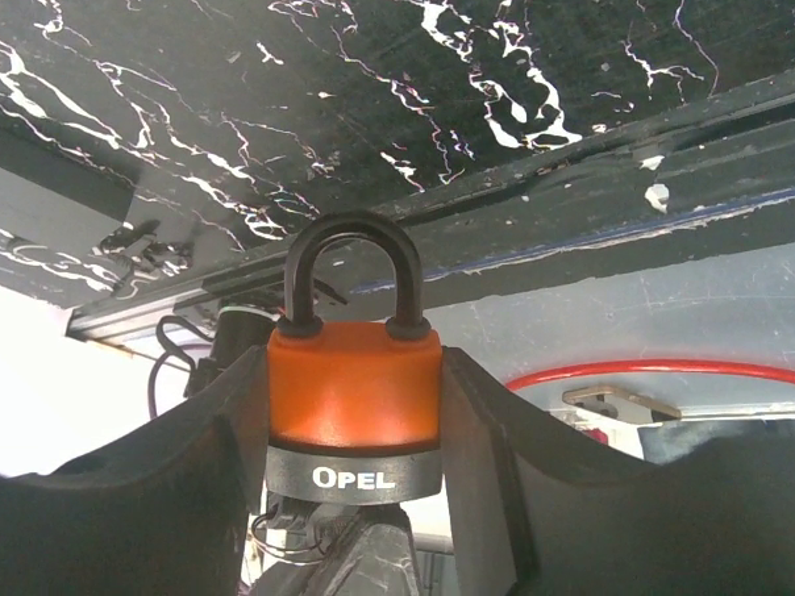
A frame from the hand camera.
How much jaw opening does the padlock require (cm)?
4.2cm
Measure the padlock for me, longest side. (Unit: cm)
7.0cm
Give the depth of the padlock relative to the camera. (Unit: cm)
13.3cm
